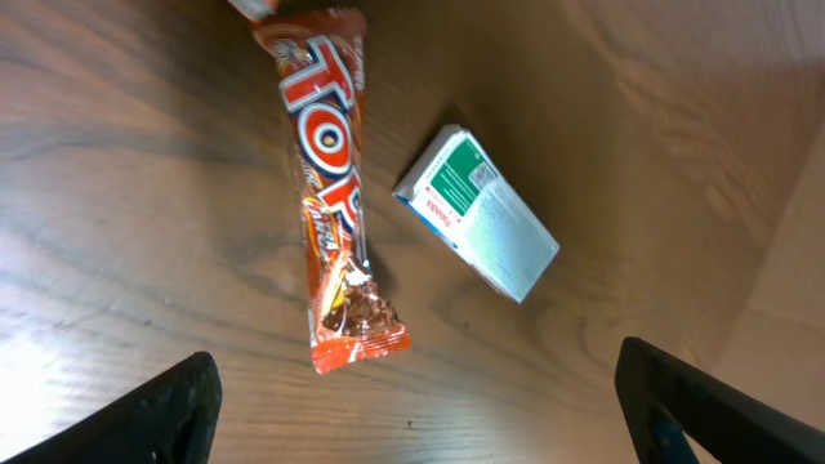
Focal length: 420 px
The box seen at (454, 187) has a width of 5.1 cm.
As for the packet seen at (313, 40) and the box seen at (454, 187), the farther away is the box.
